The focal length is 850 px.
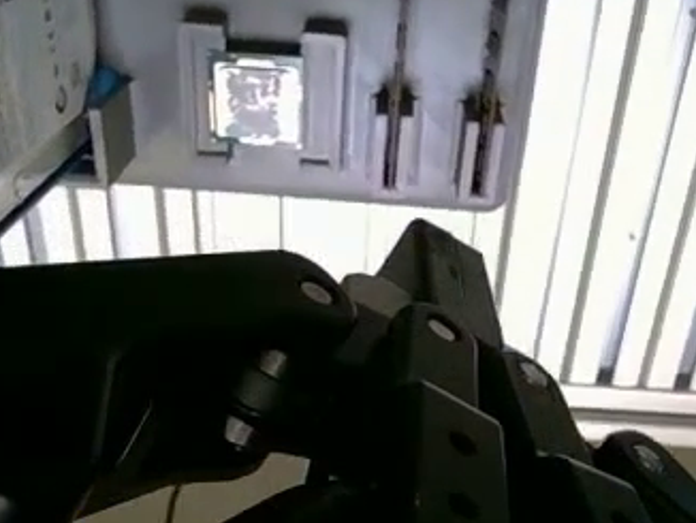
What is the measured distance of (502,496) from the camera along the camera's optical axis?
3.31 inches

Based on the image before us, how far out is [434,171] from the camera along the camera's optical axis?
0.361 metres

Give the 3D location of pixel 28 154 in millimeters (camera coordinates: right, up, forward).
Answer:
(-107, 36, 292)

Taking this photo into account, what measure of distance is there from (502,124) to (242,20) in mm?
110

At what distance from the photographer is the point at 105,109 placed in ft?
1.074

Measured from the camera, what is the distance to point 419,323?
0.377ft

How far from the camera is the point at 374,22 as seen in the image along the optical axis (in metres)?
0.334

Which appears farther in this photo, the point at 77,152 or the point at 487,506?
the point at 77,152

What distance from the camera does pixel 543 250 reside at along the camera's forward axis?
0.384m

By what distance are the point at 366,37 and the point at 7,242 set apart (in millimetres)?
196

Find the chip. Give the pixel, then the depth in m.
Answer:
(257, 103), 0.341 m

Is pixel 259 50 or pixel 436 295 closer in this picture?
pixel 436 295

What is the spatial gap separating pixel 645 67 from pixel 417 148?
9.8 cm

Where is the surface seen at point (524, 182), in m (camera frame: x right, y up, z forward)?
(0.077, 0.034, 0.369)

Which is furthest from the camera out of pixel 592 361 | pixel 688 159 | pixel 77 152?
pixel 592 361

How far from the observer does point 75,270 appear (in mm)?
94

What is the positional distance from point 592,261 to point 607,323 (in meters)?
0.036

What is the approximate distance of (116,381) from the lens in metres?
0.088
